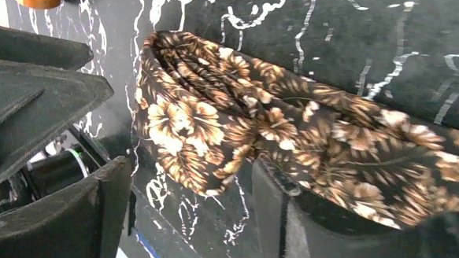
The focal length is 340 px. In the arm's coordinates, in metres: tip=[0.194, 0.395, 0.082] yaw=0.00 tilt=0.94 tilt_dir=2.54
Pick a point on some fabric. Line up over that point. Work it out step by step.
Fabric: at (227, 110)
Spot straight below the gripper: (226, 148)
Error right in the picture ≈ -0.007 m
Error up in the picture ≈ 0.016 m
Picture right, in the arm's axes = (cos(yaw), sin(yaw)) = (cos(0.00), sin(0.00)) = (1.000, 0.000)
Picture up, in the arm's axes = (-sin(yaw), cos(yaw)) = (0.000, 1.000)
Move = error right * picture right + error up * picture up = -0.007 * (1.000, 0.000) + 0.016 * (0.000, 1.000) = (-0.007, 0.016) m
Target = tip + move = (0.194, 0.395) + (-0.007, 0.016) = (0.187, 0.411) m
Distance to move = sqrt((-0.007)^2 + 0.016^2) = 0.017 m
Lined up before the move (within 0.02 m)? 0.017 < 0.02, so yes
